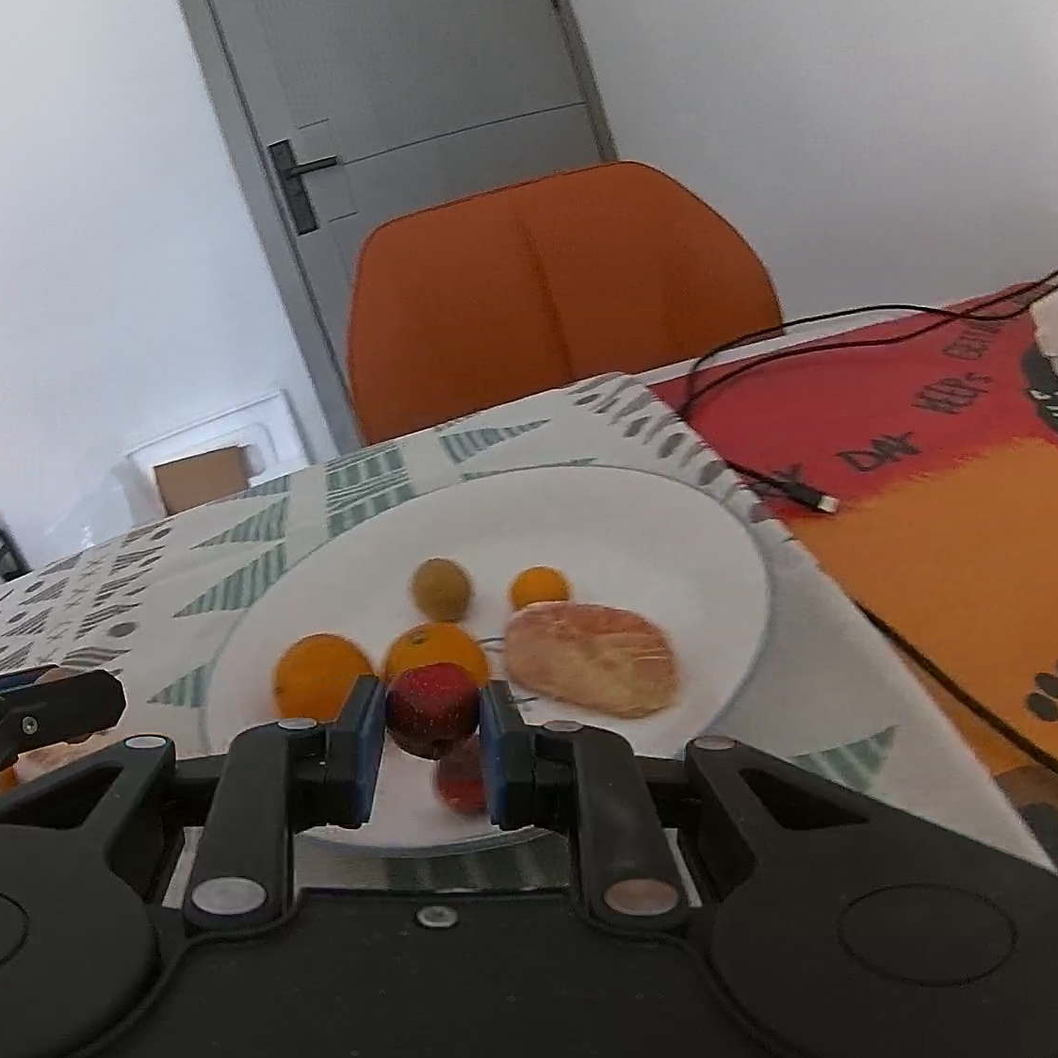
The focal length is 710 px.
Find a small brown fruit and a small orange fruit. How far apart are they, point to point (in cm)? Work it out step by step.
Small brown fruit: pixel (440, 586), depth ~ 29.1 cm
Small orange fruit: pixel (539, 586), depth ~ 27.0 cm
Gap across the image ~ 3.8 cm
Depth gap = 29.1 - 27.0 = 2.1 cm
Distance = sqrt(gap across the image**2 + depth gap**2) = sqrt(3.8**2 + 2.1**2) = 4.3 cm
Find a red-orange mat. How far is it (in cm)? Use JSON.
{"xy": [984, 507], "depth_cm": 25.5}
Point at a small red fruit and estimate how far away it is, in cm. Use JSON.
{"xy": [432, 711], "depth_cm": 12.3}
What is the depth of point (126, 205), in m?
1.46
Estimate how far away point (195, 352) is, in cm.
163.8
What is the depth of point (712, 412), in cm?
42.8
